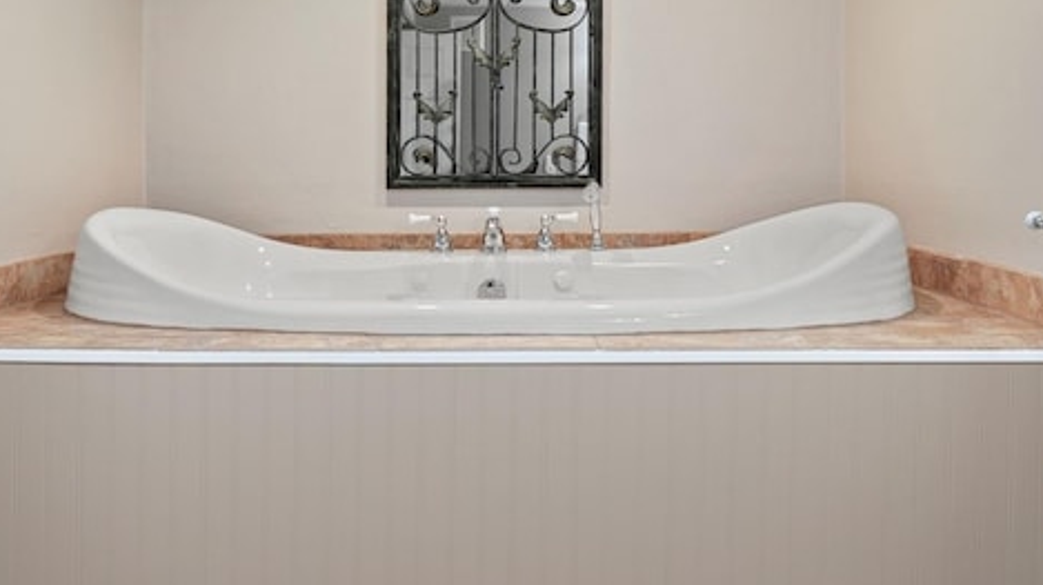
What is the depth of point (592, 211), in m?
2.59
